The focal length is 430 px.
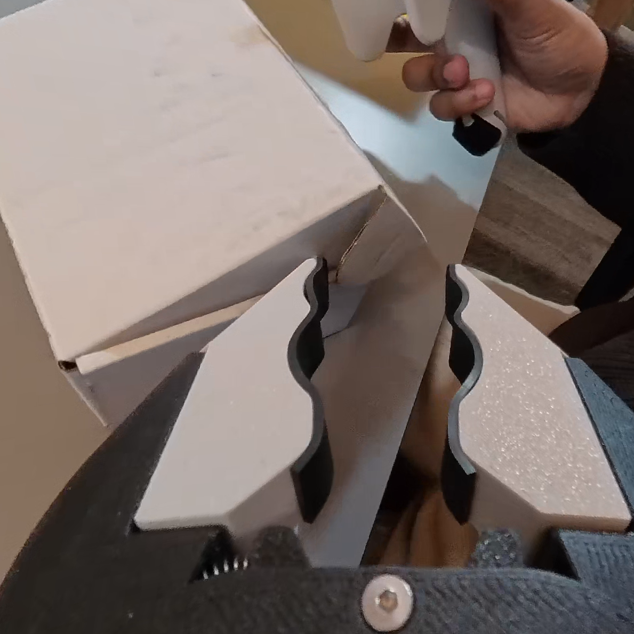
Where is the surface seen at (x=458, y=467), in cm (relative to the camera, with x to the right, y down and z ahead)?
(2.5, 2.6, 6.9)

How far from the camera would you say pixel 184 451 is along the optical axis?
0.08m

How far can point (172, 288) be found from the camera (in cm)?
13.3

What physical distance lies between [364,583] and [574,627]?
2.4 centimetres

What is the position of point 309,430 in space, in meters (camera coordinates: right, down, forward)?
(0.000, 0.020, 0.078)

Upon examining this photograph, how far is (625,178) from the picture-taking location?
264mm

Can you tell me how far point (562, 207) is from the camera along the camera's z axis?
5.166 ft

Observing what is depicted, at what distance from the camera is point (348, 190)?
0.14 m

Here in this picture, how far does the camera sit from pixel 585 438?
0.222 ft

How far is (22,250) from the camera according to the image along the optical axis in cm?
14.7

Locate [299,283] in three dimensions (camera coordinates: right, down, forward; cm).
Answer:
(-0.3, -0.9, 12.1)

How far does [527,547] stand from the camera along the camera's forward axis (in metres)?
0.06

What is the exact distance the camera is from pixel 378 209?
5.64 inches
